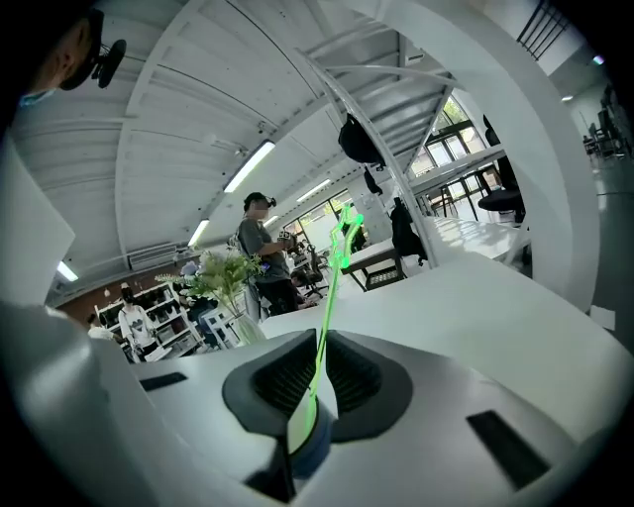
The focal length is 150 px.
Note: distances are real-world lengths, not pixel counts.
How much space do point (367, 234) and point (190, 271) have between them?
6132 millimetres

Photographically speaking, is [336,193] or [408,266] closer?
[408,266]

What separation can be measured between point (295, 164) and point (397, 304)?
4.266 m

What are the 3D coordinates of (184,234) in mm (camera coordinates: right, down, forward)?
(-4123, -608, 3718)

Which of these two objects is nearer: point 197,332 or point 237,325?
point 237,325

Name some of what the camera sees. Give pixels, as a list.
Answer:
- thin green star stick (331, 287)

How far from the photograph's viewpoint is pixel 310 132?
2.653m

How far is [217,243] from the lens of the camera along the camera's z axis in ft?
15.965

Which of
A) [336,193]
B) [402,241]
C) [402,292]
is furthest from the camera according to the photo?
[336,193]

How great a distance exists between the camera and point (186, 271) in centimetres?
28.5

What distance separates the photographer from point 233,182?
2369mm

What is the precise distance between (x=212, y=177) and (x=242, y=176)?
784 millimetres

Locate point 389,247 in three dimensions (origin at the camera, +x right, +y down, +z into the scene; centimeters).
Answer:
(71.9, -6.7, 141.4)

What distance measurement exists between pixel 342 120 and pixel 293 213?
4189 millimetres

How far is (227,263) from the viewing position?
13.53 inches

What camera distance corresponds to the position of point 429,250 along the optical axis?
48.7 centimetres

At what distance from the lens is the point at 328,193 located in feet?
16.702

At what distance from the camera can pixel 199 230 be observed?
10.953ft
